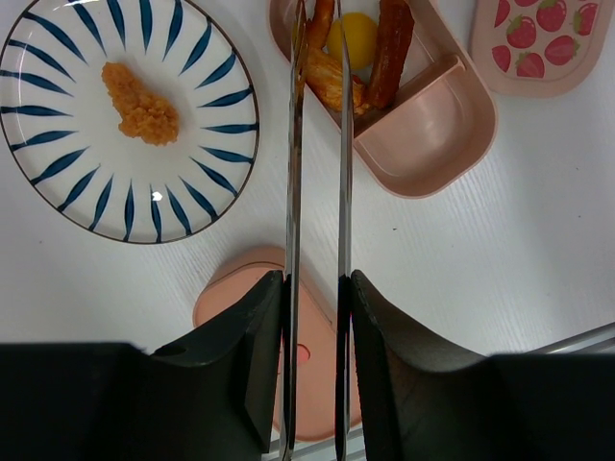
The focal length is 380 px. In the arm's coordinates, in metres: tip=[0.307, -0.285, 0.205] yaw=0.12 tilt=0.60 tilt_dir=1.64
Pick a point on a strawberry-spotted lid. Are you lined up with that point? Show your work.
Strawberry-spotted lid: at (536, 48)
Where the gripper would land if lowered straight down: (310, 194)
Gap right in the picture ≈ 0.176 m
Gap up in the picture ≈ 0.116 m
Picture right, in the arm's axes = (cos(yaw), sin(yaw)) = (cos(0.12), sin(0.12)) = (0.993, 0.120)
Picture up, in the arm's axes = (-sin(yaw), cos(yaw)) = (-0.120, 0.993)
Move = gap right × picture right + gap up × picture up = 0.176 × (0.993, 0.120) + 0.116 × (-0.120, 0.993) = (0.161, 0.136) m
Goal = tip + move = (0.307, -0.285) + (0.161, 0.136) = (0.468, -0.149) m
Length of the move = √(0.161² + 0.136²) = 0.211 m
Lined up (within 0.02 m)? 0.211 ≥ 0.02, so no
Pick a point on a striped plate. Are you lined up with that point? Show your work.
Striped plate: at (131, 191)
Where the gripper would land if lowered straight down: (310, 194)
Gap right in the picture ≈ -0.154 m
Gap up in the picture ≈ 0.007 m
Picture right, in the arm's axes = (cos(yaw), sin(yaw)) = (cos(0.12), sin(0.12)) = (0.993, 0.120)
Picture up, in the arm's axes = (-sin(yaw), cos(yaw)) = (-0.120, 0.993)
Move = gap right × picture right + gap up × picture up = -0.154 × (0.993, 0.120) + 0.007 × (-0.120, 0.993) = (-0.154, -0.012) m
Goal = tip + move = (0.307, -0.285) + (-0.154, -0.012) = (0.153, -0.297) m
Length of the move = √((-0.154)² + (-0.012)²) = 0.154 m
Lined up (within 0.02 m)? 0.154 ≥ 0.02, so no
